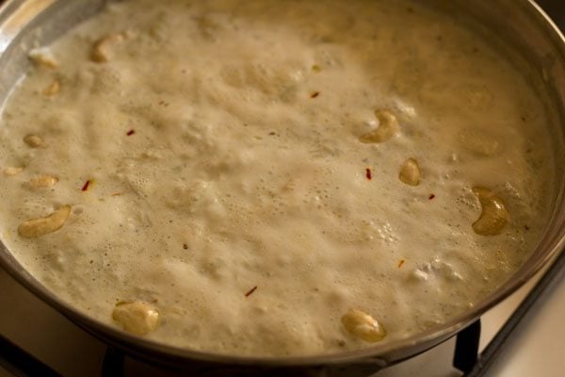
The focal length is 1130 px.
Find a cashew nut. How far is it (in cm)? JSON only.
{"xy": [44, 223], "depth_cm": 52.9}
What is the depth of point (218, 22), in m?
0.65
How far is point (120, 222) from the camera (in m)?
0.54
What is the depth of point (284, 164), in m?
0.56
